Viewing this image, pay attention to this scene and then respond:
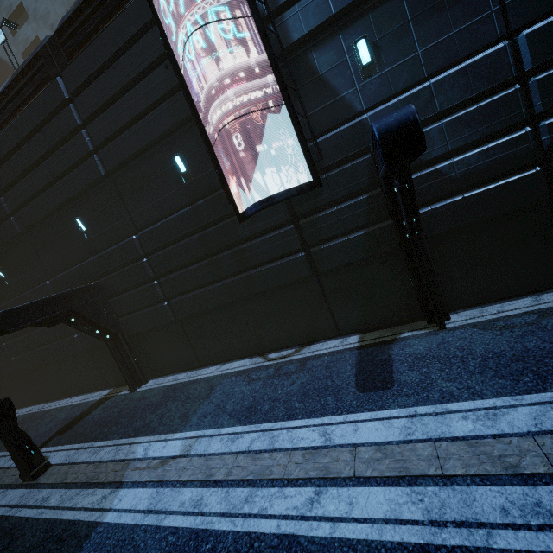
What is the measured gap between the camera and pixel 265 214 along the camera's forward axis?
8.68 m

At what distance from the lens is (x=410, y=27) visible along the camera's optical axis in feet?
21.5

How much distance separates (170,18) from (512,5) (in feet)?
28.1

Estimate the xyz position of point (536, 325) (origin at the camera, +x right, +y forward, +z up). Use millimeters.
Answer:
(5656, 6023, -1064)

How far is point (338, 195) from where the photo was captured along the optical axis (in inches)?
310

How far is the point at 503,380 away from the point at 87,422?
43.3 ft

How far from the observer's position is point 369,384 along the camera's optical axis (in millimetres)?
6289

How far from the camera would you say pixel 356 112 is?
24.2ft

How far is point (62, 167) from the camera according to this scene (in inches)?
421

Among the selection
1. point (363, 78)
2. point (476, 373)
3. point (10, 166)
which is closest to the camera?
point (476, 373)

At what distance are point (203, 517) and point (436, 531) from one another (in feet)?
11.8

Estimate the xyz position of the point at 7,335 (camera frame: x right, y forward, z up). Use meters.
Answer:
(-14.62, 15.02, -3.22)

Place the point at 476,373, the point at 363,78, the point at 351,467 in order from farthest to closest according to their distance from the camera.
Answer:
1. the point at 363,78
2. the point at 476,373
3. the point at 351,467

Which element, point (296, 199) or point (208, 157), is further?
point (208, 157)

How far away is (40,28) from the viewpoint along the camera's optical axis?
83.4ft

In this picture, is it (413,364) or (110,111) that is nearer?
(413,364)

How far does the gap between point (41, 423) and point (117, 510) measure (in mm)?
10451

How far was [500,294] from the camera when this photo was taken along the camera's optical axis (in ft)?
24.4

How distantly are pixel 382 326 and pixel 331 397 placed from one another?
3.42 metres

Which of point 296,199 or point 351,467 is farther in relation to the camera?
point 296,199

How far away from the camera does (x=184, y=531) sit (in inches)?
180

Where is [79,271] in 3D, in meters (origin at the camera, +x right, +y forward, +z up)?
(-8.49, 11.95, 0.21)

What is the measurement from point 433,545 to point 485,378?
313cm
